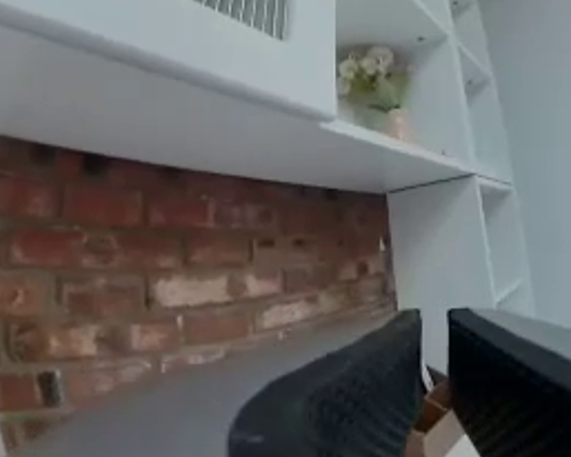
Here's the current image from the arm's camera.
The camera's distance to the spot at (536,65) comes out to 90.1 cm.
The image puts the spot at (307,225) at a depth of 71.6 cm.
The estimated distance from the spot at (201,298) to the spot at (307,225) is 25.5 cm.
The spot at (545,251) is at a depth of 94.0 cm.
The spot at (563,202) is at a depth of 87.6 cm.
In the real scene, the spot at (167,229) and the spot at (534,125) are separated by 117.3 cm, point to point.
